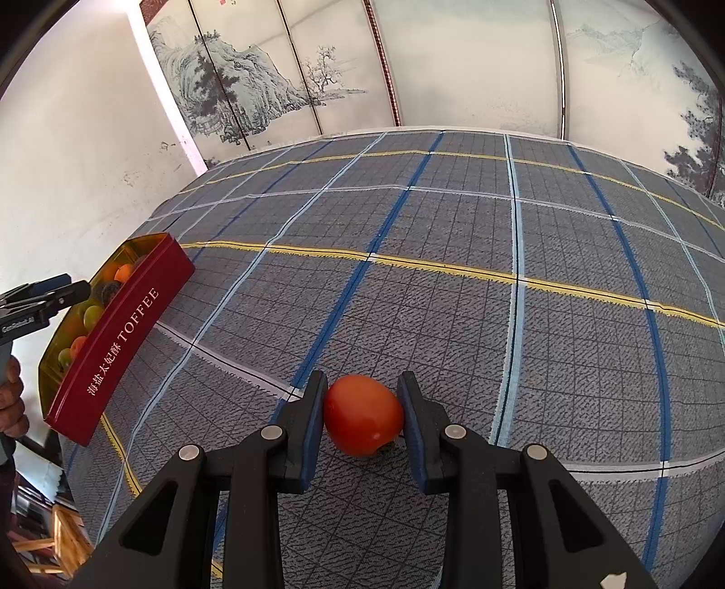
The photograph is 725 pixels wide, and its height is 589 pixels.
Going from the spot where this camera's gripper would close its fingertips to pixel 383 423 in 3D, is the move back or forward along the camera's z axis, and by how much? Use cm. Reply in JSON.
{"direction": "back", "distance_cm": 3.9}

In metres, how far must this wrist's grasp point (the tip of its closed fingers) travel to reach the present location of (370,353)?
0.02

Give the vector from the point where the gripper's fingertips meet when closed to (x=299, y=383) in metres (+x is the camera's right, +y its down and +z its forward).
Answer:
(-0.034, 0.004, 0.014)

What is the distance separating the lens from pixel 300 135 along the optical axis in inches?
42.98

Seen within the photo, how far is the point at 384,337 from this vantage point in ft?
0.49

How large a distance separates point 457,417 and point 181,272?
272mm

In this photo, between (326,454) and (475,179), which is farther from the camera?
(475,179)

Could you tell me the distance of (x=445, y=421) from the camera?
81 mm

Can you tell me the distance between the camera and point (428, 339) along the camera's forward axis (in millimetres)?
144

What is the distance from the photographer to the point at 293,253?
8.81 inches

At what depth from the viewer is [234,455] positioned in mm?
62

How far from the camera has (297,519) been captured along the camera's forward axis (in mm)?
95

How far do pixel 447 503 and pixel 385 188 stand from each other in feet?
0.88

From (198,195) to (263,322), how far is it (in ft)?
1.49

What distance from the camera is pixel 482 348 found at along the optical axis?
0.434ft

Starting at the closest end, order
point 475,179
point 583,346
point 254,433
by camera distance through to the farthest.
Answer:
point 254,433 < point 583,346 < point 475,179

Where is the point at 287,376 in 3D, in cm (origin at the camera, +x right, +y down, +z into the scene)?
(-4.0, 3.8, 14.7)

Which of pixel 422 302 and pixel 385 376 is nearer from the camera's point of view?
pixel 385 376

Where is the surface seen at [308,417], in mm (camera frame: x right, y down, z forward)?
(-16, 34, 81)

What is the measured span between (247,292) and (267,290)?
1.9 cm

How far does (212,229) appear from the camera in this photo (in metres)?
0.31

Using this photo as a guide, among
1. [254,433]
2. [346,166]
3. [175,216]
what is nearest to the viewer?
[254,433]

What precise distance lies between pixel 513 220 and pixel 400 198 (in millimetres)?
105

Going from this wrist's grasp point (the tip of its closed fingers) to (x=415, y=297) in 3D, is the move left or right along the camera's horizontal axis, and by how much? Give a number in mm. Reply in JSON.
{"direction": "right", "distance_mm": 32}

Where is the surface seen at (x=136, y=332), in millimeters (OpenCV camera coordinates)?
(-208, 23, 196)

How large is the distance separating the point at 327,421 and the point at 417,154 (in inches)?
13.27

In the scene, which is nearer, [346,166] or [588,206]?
[588,206]
